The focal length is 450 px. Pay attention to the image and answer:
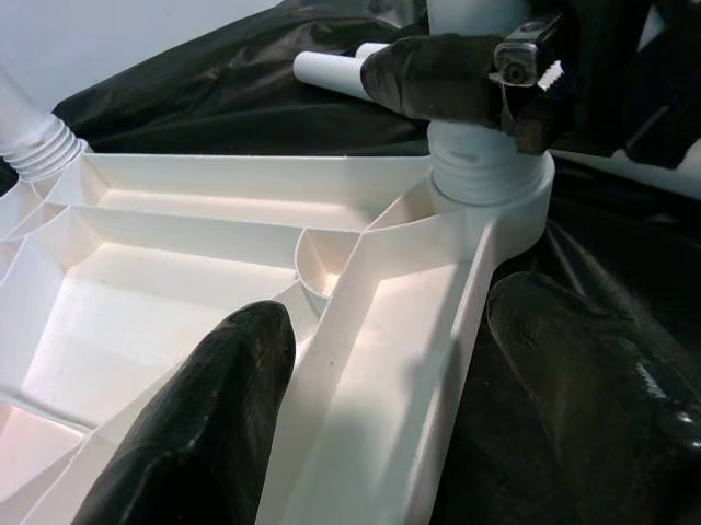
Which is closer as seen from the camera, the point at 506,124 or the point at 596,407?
the point at 596,407

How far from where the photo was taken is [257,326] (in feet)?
0.275

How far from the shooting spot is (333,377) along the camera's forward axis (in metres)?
0.166

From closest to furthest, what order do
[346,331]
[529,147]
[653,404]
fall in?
[653,404] → [529,147] → [346,331]

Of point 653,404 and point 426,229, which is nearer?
point 653,404

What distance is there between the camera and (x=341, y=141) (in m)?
0.286

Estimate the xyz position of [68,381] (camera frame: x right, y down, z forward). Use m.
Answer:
(-0.132, 0.054, 0.201)

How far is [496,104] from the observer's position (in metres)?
0.122

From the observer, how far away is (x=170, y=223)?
0.232 m

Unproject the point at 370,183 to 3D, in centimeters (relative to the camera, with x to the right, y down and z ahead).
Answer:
(0.8, -4.0, 22.4)

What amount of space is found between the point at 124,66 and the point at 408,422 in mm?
493

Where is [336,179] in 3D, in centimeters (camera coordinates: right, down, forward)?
(-1.0, -4.3, 23.1)

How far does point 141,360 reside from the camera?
0.200 meters

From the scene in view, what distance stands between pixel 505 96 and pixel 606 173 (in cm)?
12.7

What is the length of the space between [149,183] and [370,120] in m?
0.151

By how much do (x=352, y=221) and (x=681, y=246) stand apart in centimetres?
14.5

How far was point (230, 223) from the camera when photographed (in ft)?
0.703

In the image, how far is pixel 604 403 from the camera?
6.4 centimetres

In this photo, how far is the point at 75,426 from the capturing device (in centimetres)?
18.0

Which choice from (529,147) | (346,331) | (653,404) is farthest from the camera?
(346,331)

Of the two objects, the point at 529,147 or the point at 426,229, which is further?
the point at 426,229

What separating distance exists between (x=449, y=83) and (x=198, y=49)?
363 millimetres

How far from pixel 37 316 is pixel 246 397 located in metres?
0.220
